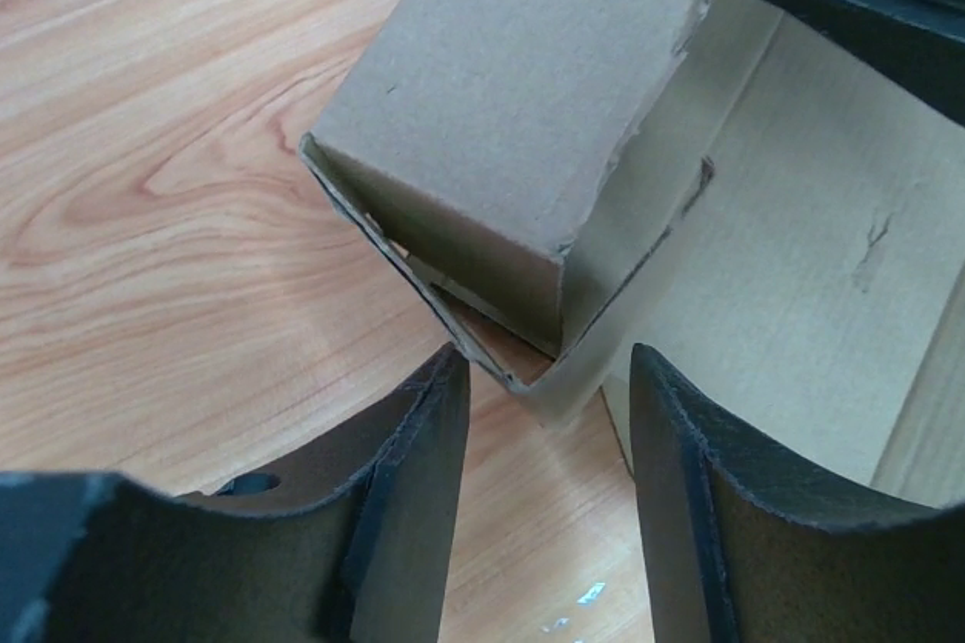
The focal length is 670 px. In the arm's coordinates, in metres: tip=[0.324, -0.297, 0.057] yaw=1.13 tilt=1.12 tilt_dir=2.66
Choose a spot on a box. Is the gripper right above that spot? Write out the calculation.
Box: at (505, 89)
Going straight down, the gripper lands at: (532, 373)
Error right in the image ≈ -0.012 m
Error up in the image ≈ 0.037 m
Image right, in the arm's axes = (cos(yaw), sin(yaw)) = (cos(1.13), sin(1.13)) = (0.427, 0.904)
Image up, in the arm's axes = (-sin(yaw), cos(yaw)) = (-0.904, 0.427)
Move = error right × image right + error up × image up = -0.012 × (0.427, 0.904) + 0.037 × (-0.904, 0.427) = (-0.039, 0.005) m
New position = tip + move = (0.324, -0.297) + (-0.039, 0.005) = (0.285, -0.292) m
Length of the move = √((-0.039)² + 0.005²) = 0.039 m
Lined up (within 0.02 m)? 0.039 ≥ 0.02, so no
